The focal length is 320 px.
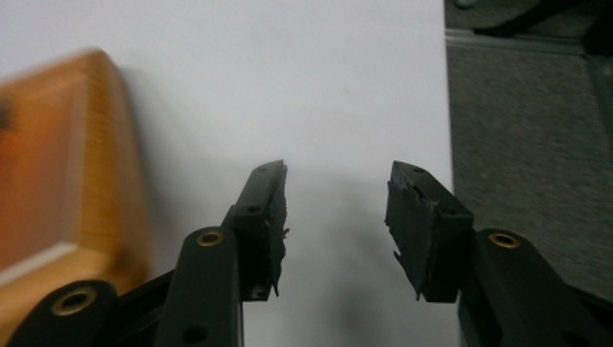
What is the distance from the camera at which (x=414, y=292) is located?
0.13 m

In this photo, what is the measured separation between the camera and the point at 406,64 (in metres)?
0.20

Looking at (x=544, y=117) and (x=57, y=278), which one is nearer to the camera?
(x=57, y=278)

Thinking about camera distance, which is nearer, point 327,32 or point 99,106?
point 99,106

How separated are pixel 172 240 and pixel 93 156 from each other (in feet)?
0.17

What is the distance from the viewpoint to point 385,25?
22.5cm

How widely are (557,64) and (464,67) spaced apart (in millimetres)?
314

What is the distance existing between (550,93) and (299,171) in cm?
122.1

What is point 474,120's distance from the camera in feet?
3.29

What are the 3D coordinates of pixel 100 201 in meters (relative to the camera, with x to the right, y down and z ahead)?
(-0.078, 0.011, 0.119)

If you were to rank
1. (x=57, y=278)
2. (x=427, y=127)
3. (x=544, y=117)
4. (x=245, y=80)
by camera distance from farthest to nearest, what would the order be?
1. (x=544, y=117)
2. (x=245, y=80)
3. (x=427, y=127)
4. (x=57, y=278)

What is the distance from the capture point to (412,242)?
0.09 m

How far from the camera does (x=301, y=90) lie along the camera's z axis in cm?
19.8

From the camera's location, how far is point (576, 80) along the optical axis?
3.468ft

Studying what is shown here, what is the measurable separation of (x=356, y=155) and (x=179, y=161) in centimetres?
9.8

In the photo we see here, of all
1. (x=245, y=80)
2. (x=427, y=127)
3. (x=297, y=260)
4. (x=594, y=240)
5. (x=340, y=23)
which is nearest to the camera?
(x=297, y=260)

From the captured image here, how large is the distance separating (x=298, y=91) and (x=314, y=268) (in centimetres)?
11.0

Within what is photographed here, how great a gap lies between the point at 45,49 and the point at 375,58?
251 mm

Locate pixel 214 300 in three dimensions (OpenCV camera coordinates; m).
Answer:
(-0.015, 0.021, 0.053)

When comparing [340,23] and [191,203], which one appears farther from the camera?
[340,23]

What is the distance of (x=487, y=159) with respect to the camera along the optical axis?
92.8 centimetres

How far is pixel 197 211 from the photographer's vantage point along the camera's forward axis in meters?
0.16

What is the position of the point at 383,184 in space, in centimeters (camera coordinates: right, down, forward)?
(3.9, 0.6, 15.9)
